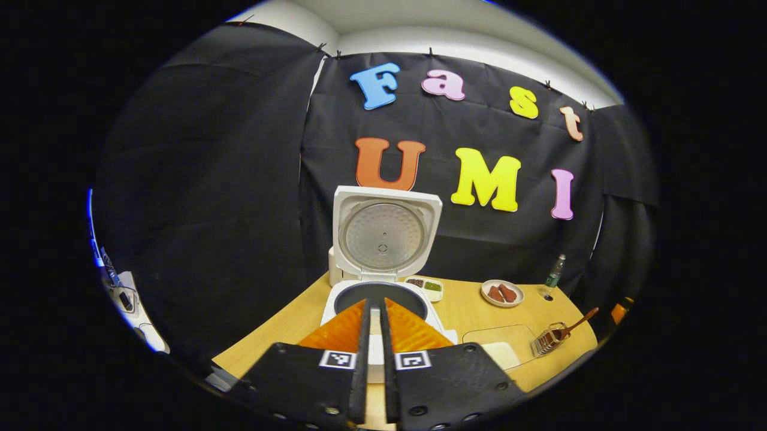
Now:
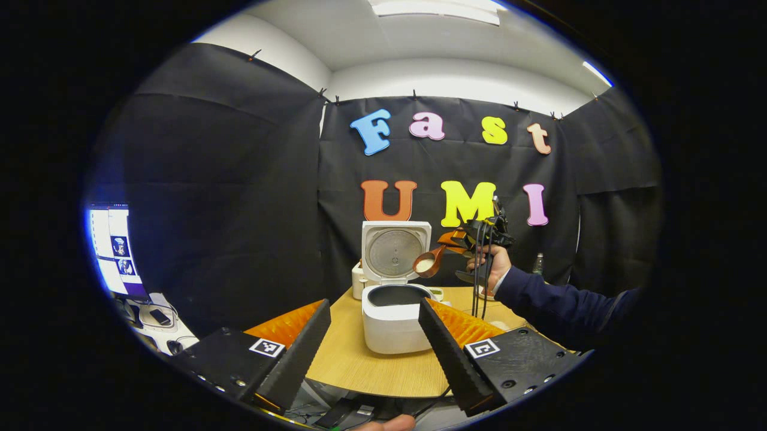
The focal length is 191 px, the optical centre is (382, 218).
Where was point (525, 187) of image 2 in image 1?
[553, 171]
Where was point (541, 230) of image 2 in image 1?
[562, 226]
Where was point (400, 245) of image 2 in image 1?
[392, 227]
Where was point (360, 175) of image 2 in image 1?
[356, 131]
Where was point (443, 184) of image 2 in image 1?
[459, 151]
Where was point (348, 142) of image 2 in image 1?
[346, 95]
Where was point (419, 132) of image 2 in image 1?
[433, 89]
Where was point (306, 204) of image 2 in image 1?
[286, 164]
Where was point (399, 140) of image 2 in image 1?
[409, 96]
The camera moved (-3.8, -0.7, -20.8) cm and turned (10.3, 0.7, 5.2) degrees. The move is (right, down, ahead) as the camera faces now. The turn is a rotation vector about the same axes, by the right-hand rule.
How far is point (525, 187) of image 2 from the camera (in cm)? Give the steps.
In image 1: (553, 171)
Lens distortion: too large to triangulate
Depth ≈ 88.0 cm
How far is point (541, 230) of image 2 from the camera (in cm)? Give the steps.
In image 1: (562, 226)
Lens distortion: too large to triangulate
Depth ≈ 85.6 cm
